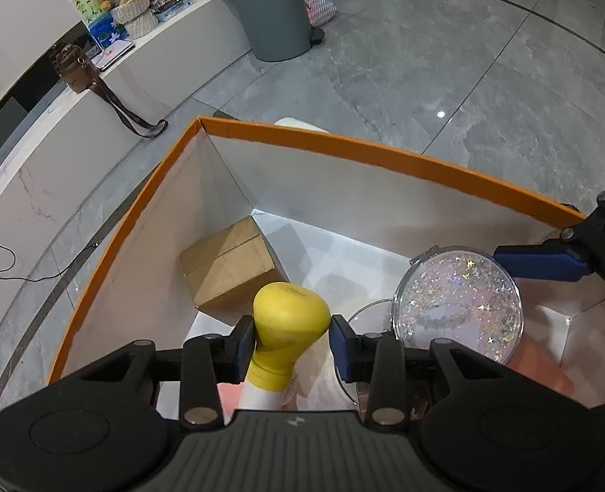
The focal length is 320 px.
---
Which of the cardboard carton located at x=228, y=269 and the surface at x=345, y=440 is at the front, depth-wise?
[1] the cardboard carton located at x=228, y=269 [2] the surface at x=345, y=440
2
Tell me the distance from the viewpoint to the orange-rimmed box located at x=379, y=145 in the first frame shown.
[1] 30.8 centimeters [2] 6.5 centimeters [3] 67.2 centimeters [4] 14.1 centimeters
4
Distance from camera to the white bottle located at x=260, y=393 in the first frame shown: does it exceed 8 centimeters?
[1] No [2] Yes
2
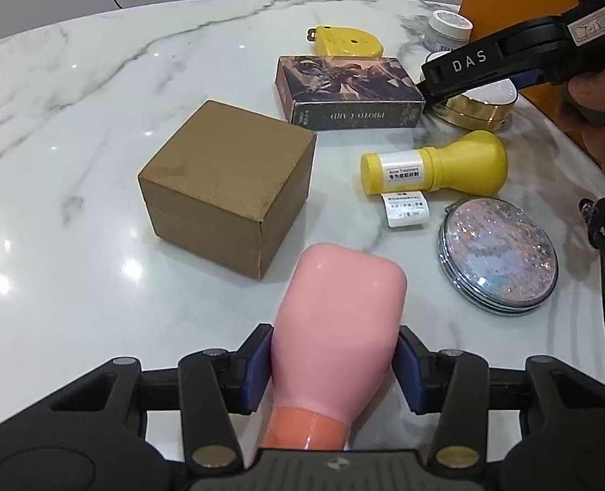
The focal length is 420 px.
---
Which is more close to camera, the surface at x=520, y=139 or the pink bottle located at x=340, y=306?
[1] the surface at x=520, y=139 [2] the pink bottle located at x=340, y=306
2
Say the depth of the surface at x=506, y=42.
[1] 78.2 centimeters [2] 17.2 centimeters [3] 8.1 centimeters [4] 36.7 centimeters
2
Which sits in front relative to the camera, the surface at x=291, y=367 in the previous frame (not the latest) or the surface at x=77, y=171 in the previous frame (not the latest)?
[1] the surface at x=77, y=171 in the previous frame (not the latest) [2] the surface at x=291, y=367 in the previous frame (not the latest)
2
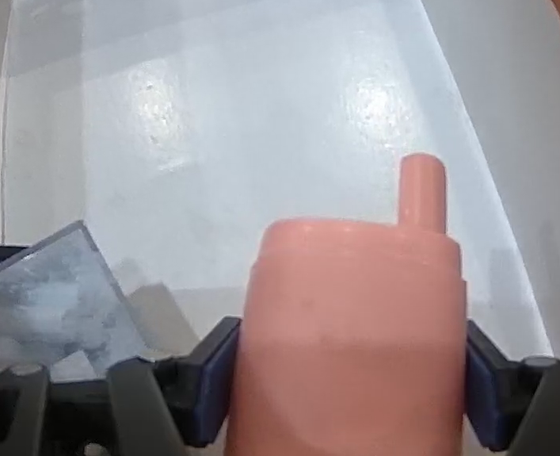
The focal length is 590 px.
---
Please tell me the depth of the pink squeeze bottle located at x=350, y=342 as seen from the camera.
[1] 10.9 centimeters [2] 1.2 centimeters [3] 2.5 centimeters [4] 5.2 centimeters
1
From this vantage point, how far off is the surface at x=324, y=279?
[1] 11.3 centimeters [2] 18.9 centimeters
1
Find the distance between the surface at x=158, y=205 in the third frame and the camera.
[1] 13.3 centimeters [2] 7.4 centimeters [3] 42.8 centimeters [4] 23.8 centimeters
4
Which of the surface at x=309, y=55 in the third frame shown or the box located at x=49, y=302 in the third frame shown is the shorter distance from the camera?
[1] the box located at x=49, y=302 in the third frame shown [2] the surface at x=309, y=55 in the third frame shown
1
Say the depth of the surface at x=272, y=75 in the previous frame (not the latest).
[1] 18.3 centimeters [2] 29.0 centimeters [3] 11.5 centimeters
2
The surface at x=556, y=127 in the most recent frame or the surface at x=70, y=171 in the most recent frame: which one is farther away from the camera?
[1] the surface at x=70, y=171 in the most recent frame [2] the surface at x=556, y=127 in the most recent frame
1
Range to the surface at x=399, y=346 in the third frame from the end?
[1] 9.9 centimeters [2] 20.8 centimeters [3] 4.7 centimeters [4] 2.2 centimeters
1
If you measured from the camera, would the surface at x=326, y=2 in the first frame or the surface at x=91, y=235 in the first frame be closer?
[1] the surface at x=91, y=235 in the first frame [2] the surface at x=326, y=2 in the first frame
1
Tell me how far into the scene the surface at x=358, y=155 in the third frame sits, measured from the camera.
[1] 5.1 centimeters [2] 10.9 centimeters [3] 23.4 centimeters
3
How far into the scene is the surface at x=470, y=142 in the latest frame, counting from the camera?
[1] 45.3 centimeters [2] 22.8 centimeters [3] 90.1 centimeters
2
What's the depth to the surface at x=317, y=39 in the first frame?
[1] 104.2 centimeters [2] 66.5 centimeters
1
